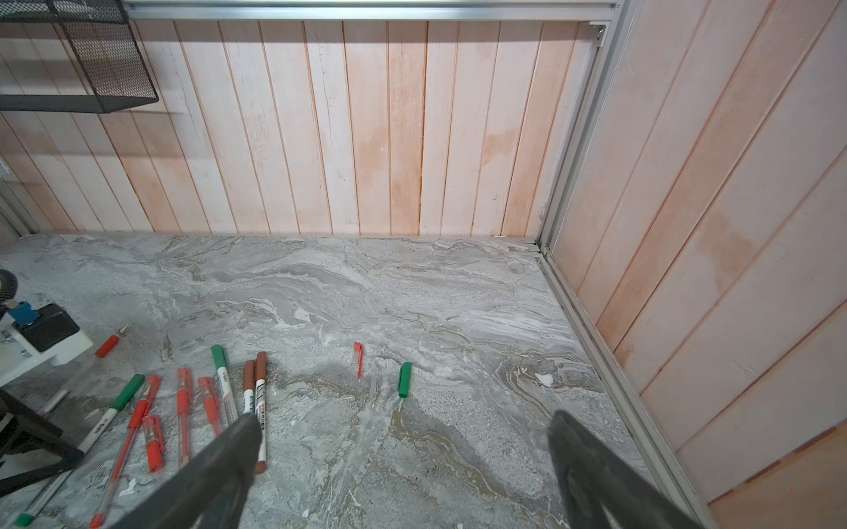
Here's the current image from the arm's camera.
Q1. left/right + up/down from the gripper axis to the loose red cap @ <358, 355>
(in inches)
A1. It's 2.3 inches left and 8.1 inches down in the gripper's frame.

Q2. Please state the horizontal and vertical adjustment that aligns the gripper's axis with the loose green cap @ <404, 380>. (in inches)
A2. Go 0.2 inches right and 8.1 inches down.

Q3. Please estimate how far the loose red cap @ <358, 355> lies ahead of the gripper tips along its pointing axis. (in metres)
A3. Still 0.248 metres.

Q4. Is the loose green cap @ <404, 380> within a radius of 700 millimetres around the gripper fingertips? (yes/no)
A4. Yes

